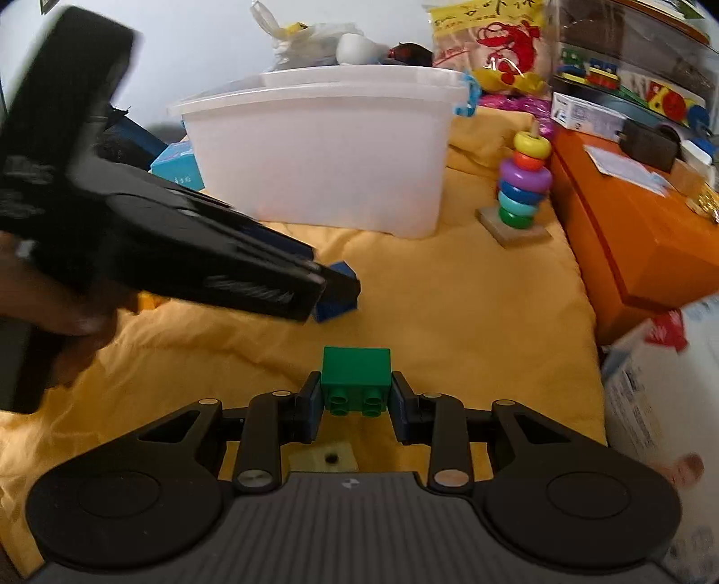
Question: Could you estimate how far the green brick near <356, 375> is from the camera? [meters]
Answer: 0.128 meters.

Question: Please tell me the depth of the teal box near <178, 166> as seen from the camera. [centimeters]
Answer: 35.9 centimeters.

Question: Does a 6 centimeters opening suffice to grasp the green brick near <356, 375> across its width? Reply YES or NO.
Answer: YES.

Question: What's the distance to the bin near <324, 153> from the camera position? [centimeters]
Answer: 25.2 centimeters.

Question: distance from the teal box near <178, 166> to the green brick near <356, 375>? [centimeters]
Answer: 38.2 centimeters.

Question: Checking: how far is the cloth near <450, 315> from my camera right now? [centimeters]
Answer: 22.2 centimeters.

